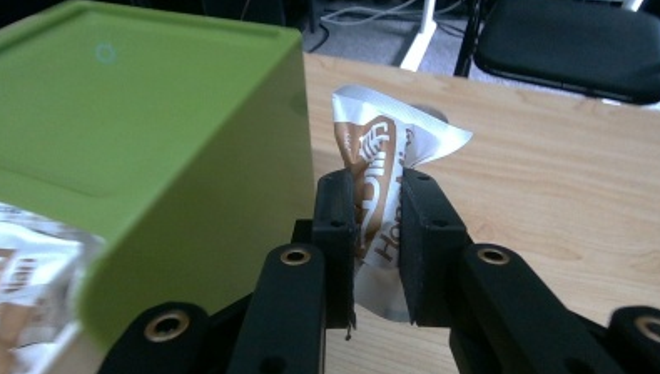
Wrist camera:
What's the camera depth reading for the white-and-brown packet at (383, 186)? 9.8 cm or so.
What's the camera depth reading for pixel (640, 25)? 83.2 cm or so.
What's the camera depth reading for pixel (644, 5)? 144.6 cm or so.
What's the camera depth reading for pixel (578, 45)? 78.0 cm or so.
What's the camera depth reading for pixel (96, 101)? 14.0 cm or so.
